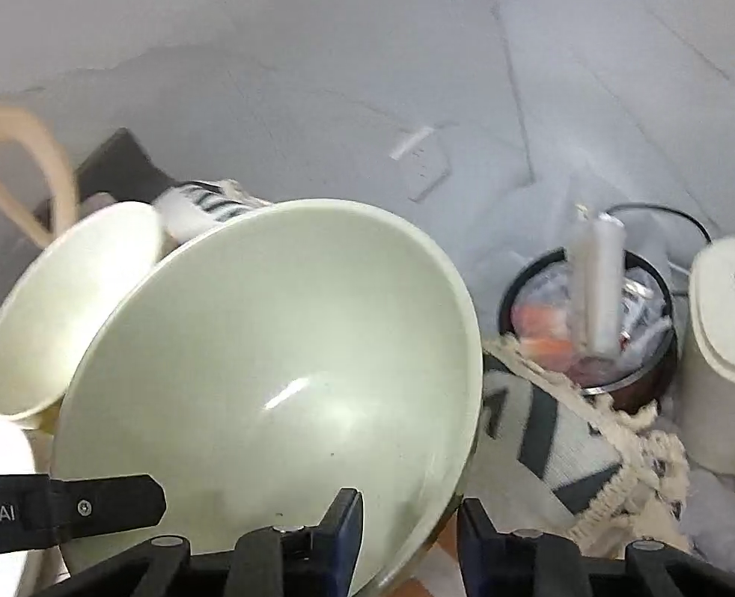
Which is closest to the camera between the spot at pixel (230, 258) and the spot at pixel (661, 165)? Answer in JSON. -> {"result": "spot at pixel (230, 258)"}
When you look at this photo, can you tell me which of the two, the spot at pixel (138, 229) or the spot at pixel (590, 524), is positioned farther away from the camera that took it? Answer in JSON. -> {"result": "spot at pixel (138, 229)"}
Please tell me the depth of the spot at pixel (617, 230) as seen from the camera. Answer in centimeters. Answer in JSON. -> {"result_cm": 65.0}
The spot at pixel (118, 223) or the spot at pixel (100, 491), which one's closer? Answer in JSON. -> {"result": "spot at pixel (100, 491)"}
